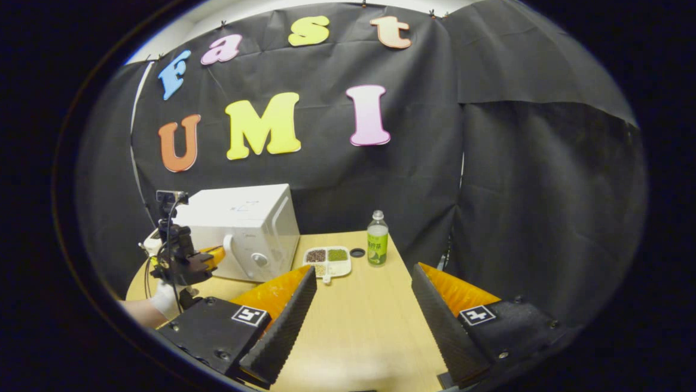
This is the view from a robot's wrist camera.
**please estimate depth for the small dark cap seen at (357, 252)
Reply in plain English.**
Seen from the camera, the small dark cap seen at (357, 252) lies at a depth of 0.682 m.

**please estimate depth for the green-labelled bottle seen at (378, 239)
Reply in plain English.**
Seen from the camera, the green-labelled bottle seen at (378, 239) lies at a depth of 0.549 m.

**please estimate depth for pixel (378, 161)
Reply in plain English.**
Seen from the camera, pixel (378, 161) lies at a depth of 0.836 m.

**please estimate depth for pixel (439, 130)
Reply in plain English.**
Seen from the camera, pixel (439, 130) lies at a depth of 0.773 m.

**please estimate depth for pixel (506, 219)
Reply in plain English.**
Seen from the camera, pixel (506, 219) lies at a depth of 0.571 m.

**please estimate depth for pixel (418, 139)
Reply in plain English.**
Seen from the camera, pixel (418, 139) lies at a depth of 0.799 m.

